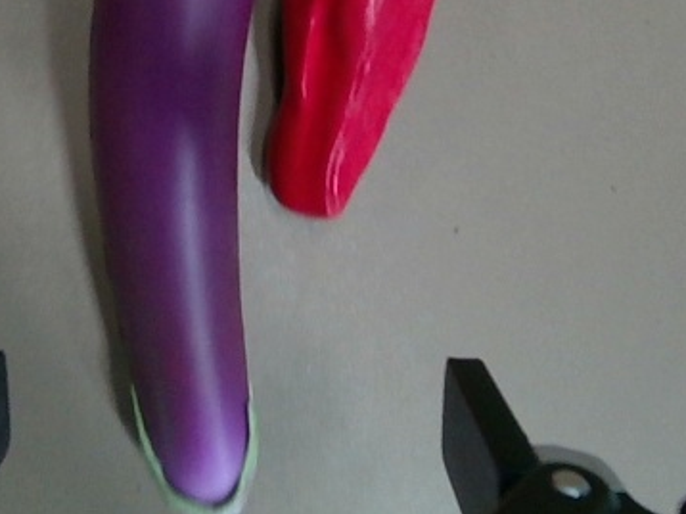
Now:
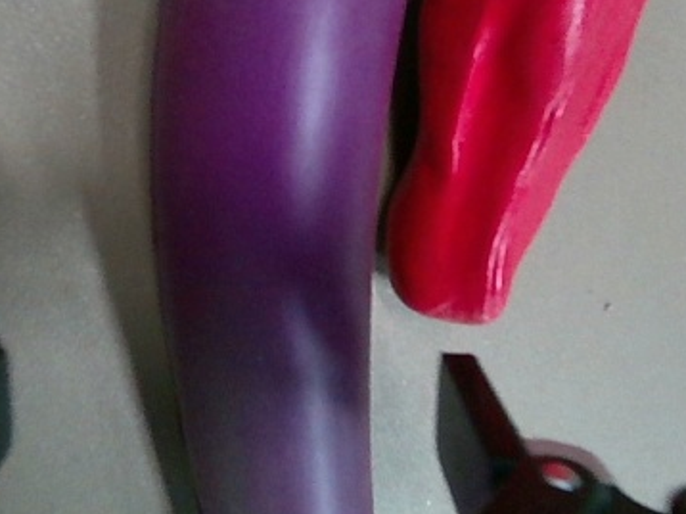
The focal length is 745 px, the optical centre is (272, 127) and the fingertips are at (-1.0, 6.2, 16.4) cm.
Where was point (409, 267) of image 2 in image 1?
[279, 176]
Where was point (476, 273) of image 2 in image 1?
[319, 178]
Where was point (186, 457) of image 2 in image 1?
[113, 283]
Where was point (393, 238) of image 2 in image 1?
[271, 155]
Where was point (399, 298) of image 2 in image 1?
[276, 199]
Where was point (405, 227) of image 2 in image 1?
[278, 145]
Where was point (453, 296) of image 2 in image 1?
[306, 196]
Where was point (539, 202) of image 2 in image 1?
[366, 130]
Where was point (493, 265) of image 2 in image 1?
[330, 172]
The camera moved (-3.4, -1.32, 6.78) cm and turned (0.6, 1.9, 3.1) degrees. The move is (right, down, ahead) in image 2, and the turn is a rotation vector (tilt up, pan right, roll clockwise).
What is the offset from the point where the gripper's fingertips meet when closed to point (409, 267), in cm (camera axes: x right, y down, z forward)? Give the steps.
Same point in image 1: (279, 176)
Lens distortion: small
Corrected for the turn = (279, 176) rotated by (-0.6, -1.9, -3.1) degrees = (257, 184)
Disparity in x = 257 - 409 = -152 px
Pixels from centre = 257 - 272 = -15 px
Depth = (focal length * move right - pixels from centre * move ahead) / disparity = (745 * (-3.4) - (-15) * 6.78) / (-152) = (-2533 - (-101.7)) / (-152) = -2431.3 / (-152) = 16.0 cm
Right of the camera = (x - centre x) * depth / focal length = (409 - 272) * 16.0 / 745 = 2.9 cm
Down from the camera = (y - centre y) * depth / focal length = (267 - 127) * 16.0 / 745 = 3.0 cm
From the fingertips = (right, down, depth) - fingertips = (2.9, 3.0, 16.0) - (-1.0, 6.2, 16.4) = (3.9, -3.2, -0.4) cm
Would the fingertips close on that exact spot? no
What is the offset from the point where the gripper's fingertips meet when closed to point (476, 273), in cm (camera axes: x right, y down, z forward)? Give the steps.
Same point in image 1: (319, 178)
Lens distortion: small
Corrected for the turn = (319, 178) rotated by (-0.6, -1.9, -3.1) degrees = (297, 184)
Disparity in x = 297 - 476 = -179 px
Pixels from centre = 297 - 272 = 25 px
Depth = (focal length * move right - pixels from centre * move ahead) / disparity = (745 * (-3.4) - 25 * 6.78) / (-179) = (-2533 - 169.5) / (-179) = -2702.5 / (-179) = 15.1 cm
Right of the camera = (x - centre x) * depth / focal length = (476 - 272) * 15.1 / 745 = 4.1 cm
Down from the camera = (y - centre y) * depth / focal length = (273 - 127) * 15.1 / 745 = 3.0 cm
From the fingertips = (right, down, depth) - fingertips = (4.1, 3.0, 15.1) - (-1.0, 6.2, 16.4) = (5.1, -3.2, -1.3) cm
Would the fingertips close on that exact spot? no
